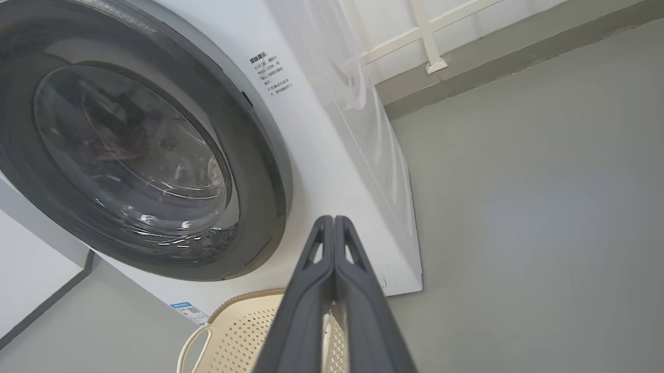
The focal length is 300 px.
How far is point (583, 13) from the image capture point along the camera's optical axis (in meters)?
0.890

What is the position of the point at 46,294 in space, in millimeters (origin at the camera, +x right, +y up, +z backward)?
(-1372, -524, -1368)

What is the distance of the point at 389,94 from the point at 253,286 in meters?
0.797

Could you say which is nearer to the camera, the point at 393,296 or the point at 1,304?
the point at 393,296

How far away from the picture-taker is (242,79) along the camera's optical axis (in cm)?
31.1

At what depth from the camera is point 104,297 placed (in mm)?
1160

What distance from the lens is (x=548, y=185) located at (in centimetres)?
59.4

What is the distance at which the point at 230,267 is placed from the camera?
18.62 inches

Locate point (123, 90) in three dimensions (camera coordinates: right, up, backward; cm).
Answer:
(-28.4, 13.1, -39.1)

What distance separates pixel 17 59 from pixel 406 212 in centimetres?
61.4

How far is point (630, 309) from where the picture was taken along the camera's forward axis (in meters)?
0.388

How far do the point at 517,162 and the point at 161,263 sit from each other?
0.758m

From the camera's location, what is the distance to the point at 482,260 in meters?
0.544

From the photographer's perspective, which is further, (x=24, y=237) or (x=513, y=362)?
(x=24, y=237)

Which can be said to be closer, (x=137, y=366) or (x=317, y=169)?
(x=317, y=169)

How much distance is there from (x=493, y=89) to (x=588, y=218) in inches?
22.85

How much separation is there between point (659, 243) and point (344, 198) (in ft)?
1.525

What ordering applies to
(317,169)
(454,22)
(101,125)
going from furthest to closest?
(454,22) > (101,125) > (317,169)

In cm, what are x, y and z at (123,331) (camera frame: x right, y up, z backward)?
(-65.6, -45.9, -92.4)

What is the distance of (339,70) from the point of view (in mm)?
441

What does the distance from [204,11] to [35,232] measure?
166.4 cm

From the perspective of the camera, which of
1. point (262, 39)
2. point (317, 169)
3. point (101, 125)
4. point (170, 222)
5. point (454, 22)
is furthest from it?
point (454, 22)

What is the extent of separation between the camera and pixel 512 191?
62.4 cm
